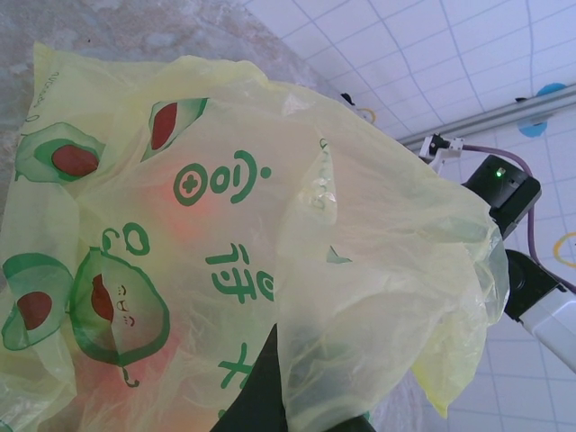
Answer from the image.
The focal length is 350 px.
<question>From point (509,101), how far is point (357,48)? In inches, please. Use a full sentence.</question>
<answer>The 3D distance between point (509,101) and point (357,48) comes to 14.7 in.</answer>
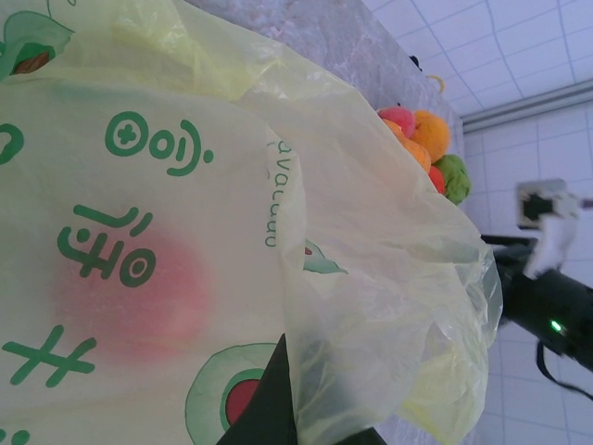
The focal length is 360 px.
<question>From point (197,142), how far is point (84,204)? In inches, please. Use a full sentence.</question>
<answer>The 3D distance between point (197,142) and point (84,204) comes to 3.1 in.</answer>
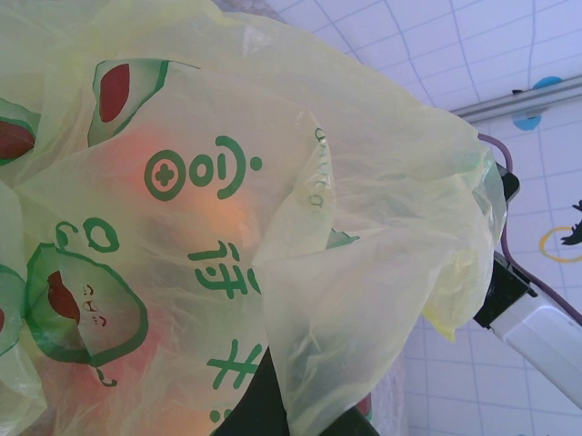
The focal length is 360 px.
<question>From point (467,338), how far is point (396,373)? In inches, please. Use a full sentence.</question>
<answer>The 3D distance between point (467,338) and point (396,373) comes to 6.4 in.</answer>
